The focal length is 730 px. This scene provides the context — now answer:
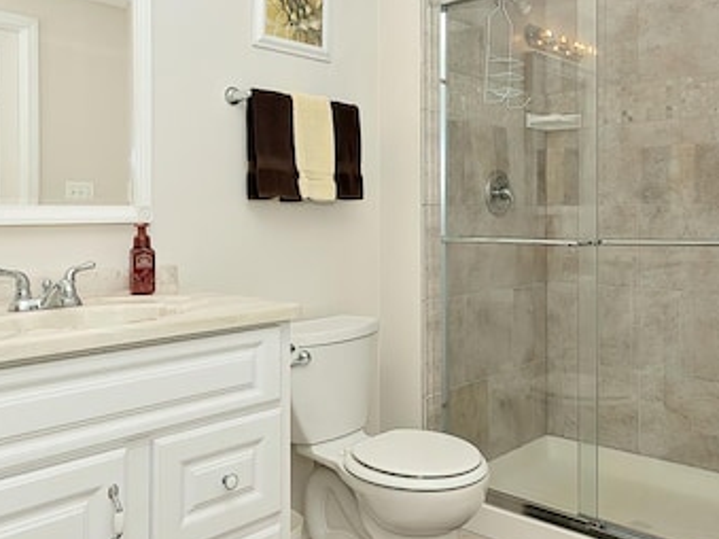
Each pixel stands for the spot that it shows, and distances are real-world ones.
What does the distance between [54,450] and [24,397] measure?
0.12 m

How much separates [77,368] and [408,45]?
1.71 metres

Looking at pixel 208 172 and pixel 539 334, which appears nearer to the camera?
pixel 208 172

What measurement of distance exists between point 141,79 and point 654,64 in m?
1.71

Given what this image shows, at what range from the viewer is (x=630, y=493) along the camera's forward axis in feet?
8.43

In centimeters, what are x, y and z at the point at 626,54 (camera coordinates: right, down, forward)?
(92, -75, 247)

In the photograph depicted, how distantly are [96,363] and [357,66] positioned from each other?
1.59m

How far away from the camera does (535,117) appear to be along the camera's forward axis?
2.62 metres

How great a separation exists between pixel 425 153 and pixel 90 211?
1.18 meters

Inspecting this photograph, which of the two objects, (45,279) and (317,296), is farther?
(317,296)

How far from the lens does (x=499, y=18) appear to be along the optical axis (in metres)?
2.59

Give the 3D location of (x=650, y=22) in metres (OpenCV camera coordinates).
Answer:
(0.96, -0.82, 2.35)

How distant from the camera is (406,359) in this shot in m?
2.70

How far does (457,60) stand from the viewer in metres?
2.65

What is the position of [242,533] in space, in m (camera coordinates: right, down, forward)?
(-0.26, 0.59, 1.69)

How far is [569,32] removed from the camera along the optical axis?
2.49 m

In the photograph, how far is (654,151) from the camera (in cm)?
265

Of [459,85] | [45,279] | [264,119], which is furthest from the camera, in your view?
[459,85]

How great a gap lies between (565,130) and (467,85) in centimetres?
39

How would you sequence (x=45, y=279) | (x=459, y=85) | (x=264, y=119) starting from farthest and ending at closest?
(x=459, y=85)
(x=264, y=119)
(x=45, y=279)

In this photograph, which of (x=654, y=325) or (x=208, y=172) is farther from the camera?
(x=654, y=325)

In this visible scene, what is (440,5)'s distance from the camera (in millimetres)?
2615

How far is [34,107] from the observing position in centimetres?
187
